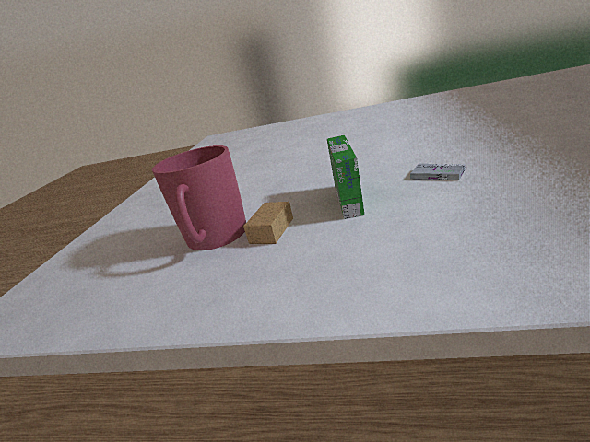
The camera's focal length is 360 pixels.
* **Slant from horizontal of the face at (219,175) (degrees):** 88
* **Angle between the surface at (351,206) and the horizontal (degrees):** 90
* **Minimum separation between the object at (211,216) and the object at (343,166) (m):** 0.127
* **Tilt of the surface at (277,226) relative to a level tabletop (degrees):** 90
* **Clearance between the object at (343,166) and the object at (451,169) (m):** 0.082
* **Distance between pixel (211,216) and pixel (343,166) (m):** 0.171
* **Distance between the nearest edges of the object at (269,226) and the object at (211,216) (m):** 0.019
